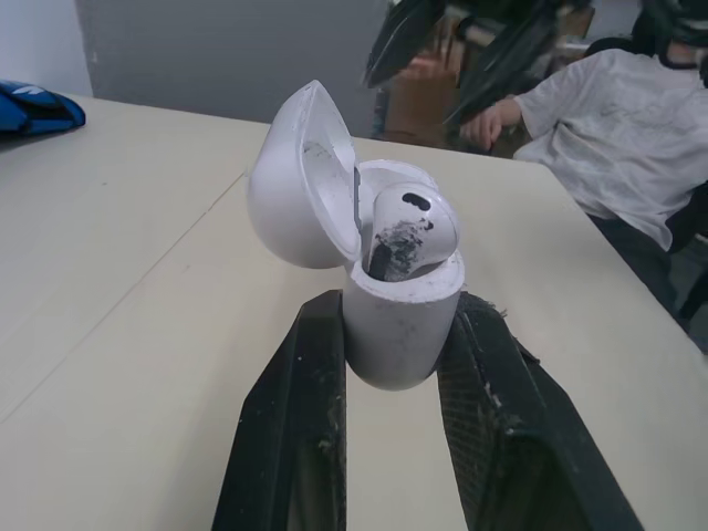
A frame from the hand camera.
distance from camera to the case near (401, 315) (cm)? 6.7 cm
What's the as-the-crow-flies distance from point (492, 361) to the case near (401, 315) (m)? 0.015 m
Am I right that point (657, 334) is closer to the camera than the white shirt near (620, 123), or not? yes
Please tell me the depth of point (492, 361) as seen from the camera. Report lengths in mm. 65 mm
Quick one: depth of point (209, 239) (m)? 0.352 m
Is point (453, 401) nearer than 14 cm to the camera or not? yes
